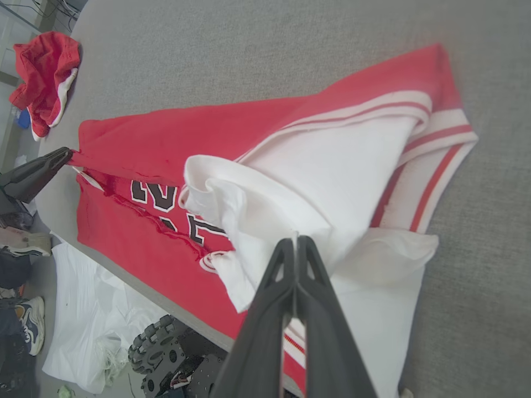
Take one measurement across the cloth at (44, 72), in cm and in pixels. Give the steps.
Actual span ~ 17.6 cm
Edges: (39, 139), (48, 32)
Span in the image = sqrt((48 - 39)**2 + (139 - 32)**2) = 107 px
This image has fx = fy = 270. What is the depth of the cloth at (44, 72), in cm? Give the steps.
Distance from the camera = focal length * actual span / span in the image = 270 * 17.6 / 107 = 44.4 cm
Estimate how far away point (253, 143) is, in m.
0.17
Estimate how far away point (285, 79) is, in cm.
17.1
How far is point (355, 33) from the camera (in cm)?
15.0
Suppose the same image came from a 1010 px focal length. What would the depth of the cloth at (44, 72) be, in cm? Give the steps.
Distance from the camera = focal length * actual span / span in the image = 1010 * 17.6 / 107 = 166.1 cm
